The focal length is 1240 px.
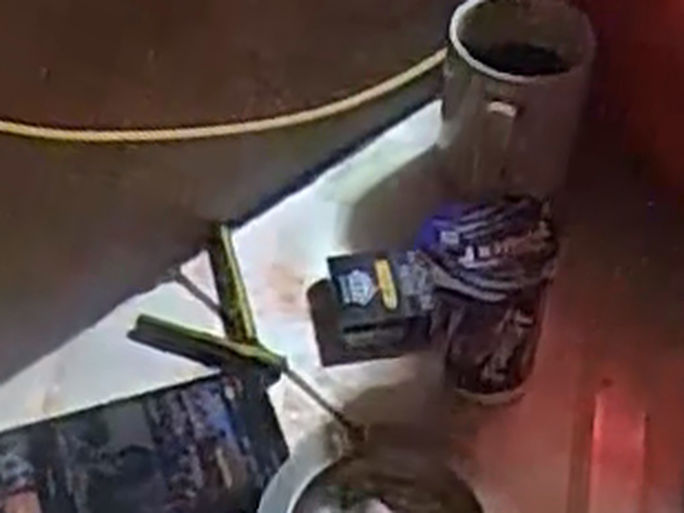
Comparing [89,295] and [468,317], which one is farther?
[89,295]

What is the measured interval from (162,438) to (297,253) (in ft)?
0.451

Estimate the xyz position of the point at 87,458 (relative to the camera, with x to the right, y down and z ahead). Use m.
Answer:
(-0.123, 0.098, 0.606)

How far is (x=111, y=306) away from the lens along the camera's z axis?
667mm

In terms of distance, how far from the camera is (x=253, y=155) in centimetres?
71.0

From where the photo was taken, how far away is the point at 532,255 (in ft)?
1.866

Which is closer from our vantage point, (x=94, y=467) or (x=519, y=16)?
(x=94, y=467)

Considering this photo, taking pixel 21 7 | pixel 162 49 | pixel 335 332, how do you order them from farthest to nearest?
pixel 335 332 > pixel 162 49 > pixel 21 7

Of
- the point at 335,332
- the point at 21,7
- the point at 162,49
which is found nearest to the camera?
the point at 21,7

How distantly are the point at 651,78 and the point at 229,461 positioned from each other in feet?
0.992

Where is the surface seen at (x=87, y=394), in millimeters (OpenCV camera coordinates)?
(-128, 70, 632)

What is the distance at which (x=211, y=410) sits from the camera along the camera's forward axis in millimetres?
622

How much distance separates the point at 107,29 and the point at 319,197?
23.7 centimetres

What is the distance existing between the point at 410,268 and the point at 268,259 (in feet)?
0.273

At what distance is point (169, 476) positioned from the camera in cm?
59.8

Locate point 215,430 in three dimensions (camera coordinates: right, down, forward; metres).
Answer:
(-0.062, 0.086, 0.615)

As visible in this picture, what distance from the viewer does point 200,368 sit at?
643mm

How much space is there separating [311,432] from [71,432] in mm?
117

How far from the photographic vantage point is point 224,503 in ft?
1.942

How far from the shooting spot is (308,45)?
0.657m

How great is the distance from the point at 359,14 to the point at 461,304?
6.52 inches

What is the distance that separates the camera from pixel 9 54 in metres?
0.493

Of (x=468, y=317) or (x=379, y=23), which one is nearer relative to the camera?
(x=468, y=317)
